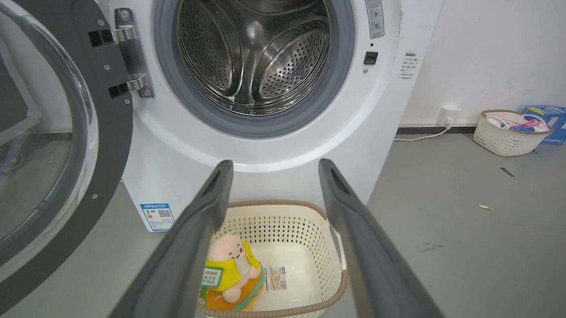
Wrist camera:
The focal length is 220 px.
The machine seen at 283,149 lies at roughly 48.3 centimetres from the camera.
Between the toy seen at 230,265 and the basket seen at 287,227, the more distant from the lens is the basket.
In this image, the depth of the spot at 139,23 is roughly 32.7 centimetres.
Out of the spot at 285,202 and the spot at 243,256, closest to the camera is the spot at 243,256.
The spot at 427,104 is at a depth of 103.0 centimetres.
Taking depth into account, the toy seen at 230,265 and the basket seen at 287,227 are 19.1 centimetres apart.
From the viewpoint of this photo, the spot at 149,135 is 41.5 centimetres away.
